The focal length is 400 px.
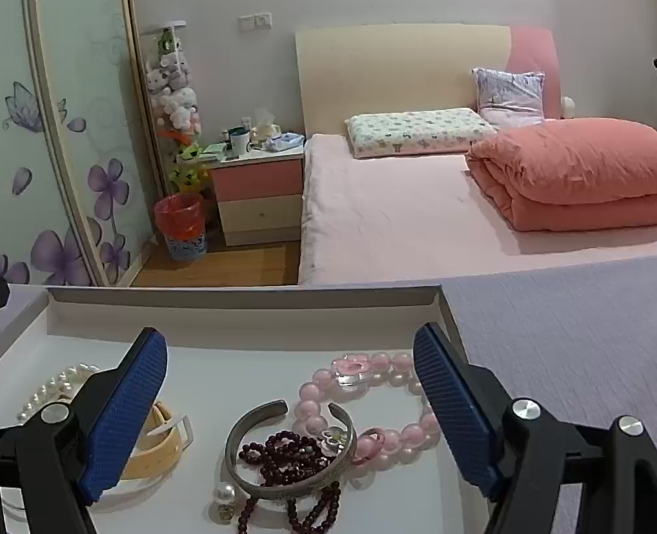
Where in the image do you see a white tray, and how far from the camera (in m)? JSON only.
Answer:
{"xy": [240, 307], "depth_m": 0.280}

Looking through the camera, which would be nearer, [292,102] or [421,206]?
[421,206]

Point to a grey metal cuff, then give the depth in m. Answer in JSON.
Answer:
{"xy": [285, 478], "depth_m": 0.177}

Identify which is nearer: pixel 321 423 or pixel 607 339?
pixel 321 423

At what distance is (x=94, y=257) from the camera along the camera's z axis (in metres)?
1.442

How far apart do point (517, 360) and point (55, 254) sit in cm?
150.4

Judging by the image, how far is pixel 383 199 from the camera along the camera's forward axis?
1264 millimetres

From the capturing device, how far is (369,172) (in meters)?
1.480

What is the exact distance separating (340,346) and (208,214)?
1.905m

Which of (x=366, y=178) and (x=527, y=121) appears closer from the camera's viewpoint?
(x=366, y=178)

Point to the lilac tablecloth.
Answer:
[646, 388]

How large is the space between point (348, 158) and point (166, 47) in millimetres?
1077

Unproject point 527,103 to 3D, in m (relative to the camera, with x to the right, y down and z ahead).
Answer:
(1.064, -0.815, 1.773)

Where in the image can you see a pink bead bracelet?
[382,410]

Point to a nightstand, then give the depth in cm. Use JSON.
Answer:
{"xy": [256, 188], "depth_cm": 184.9}

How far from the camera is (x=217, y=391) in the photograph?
0.237 meters

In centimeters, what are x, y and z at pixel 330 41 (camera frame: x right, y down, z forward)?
(3.1, -112.7, 177.7)

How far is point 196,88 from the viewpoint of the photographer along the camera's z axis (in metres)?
1.912

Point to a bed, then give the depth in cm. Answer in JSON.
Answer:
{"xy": [421, 214], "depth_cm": 115.2}

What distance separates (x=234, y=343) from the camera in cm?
27.4

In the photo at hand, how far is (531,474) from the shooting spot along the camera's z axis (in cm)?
5.9

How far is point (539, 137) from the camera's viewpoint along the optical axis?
1.014 meters

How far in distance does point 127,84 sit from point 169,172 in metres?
0.547
